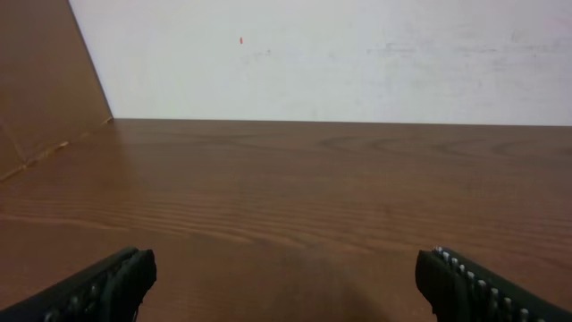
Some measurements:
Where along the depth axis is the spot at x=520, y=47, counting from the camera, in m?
Roughly 0.497 metres
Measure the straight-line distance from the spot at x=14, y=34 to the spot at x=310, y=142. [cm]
Roughly 54.9 centimetres
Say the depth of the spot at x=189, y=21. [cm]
Roughly 56.9 centimetres
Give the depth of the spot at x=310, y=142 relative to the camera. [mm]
Roughly 542 millimetres
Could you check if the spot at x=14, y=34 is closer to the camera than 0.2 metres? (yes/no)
No
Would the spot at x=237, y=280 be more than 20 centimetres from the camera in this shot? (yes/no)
Yes
